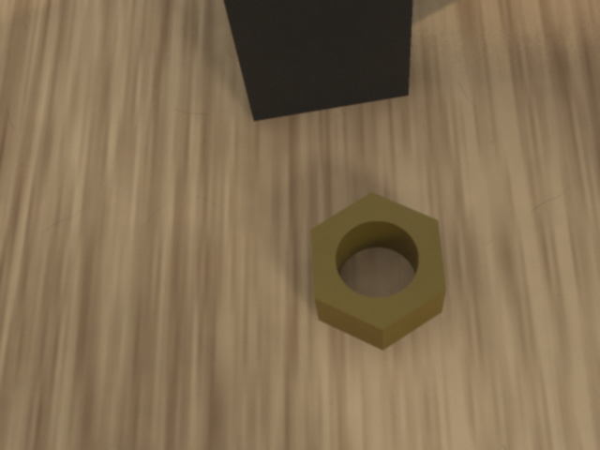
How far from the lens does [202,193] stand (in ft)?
1.000

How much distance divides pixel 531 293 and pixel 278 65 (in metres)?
0.107

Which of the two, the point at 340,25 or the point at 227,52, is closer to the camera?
the point at 340,25

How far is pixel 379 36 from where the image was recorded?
0.280m

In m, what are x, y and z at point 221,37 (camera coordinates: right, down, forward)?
(-0.029, -0.069, 0.331)

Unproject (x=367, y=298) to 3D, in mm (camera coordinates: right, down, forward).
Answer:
(20, 21, 263)

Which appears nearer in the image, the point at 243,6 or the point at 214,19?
the point at 243,6

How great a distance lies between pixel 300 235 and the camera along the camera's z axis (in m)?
0.295

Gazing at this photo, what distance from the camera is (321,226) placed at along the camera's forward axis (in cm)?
27.4

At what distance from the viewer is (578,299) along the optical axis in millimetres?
278

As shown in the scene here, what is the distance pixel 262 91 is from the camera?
29.8 cm

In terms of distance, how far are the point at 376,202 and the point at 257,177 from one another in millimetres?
49

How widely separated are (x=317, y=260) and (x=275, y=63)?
6.5 cm

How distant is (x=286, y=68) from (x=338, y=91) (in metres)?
0.024

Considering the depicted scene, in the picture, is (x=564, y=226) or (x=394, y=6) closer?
(x=394, y=6)

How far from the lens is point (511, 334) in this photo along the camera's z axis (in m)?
0.276

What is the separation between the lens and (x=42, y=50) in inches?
13.22
